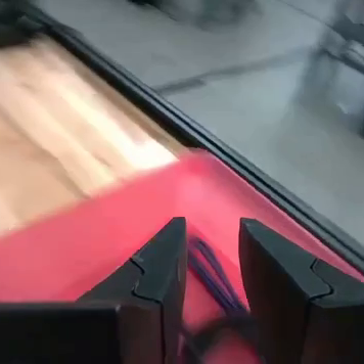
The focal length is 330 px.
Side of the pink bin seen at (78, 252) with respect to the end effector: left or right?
left
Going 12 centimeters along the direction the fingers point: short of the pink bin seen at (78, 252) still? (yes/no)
no
